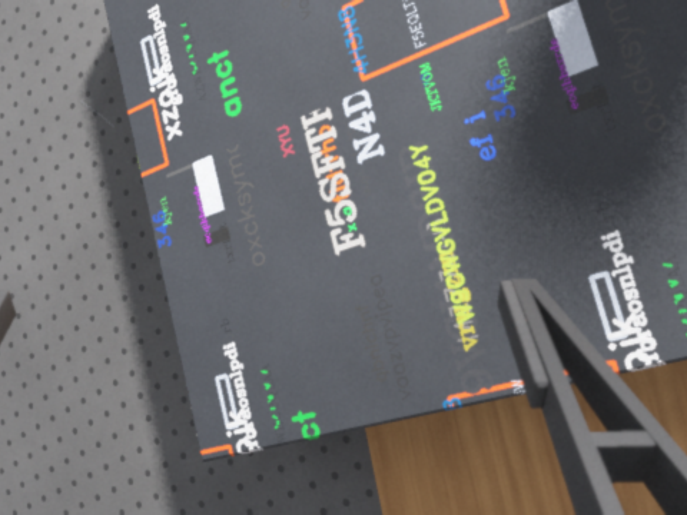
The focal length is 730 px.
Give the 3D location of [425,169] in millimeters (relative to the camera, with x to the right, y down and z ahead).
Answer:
(19, -20, 170)

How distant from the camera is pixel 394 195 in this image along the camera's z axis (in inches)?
6.81

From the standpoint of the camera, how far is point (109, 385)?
269 mm

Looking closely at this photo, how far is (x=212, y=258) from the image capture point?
0.194 meters

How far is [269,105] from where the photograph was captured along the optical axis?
18.8 cm

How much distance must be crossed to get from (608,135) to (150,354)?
17.5cm

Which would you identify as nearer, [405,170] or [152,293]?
[405,170]

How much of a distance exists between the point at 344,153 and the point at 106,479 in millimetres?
165

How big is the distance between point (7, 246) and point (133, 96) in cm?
12.2

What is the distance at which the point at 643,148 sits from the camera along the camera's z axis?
15.1cm

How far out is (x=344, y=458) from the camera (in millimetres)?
228

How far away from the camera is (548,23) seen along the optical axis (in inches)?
6.27

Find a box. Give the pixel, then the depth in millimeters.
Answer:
[431,192], 169 millimeters

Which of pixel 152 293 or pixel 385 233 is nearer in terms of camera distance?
pixel 385 233

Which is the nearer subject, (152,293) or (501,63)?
(501,63)

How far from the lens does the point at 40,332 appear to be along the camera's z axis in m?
0.284

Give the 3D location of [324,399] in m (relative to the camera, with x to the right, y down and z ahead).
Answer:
(-0.005, 0.035, 0.179)

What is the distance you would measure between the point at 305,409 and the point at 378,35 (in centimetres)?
9.3
